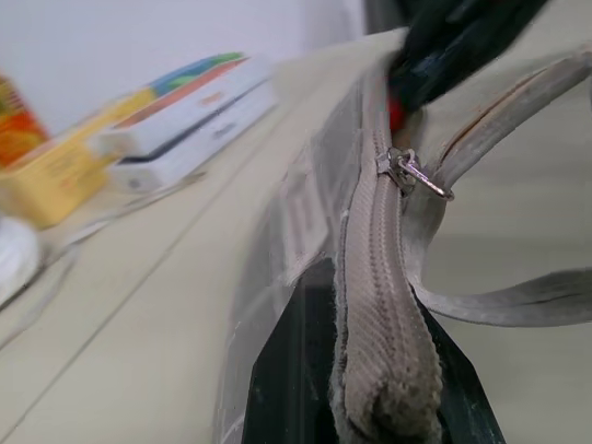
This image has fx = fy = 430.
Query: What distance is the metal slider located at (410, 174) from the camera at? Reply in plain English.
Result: Estimated at 8.7 centimetres.
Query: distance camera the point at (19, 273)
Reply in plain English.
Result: Looks like 31.9 centimetres.
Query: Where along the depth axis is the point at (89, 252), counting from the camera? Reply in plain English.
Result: It's about 34.3 centimetres away.
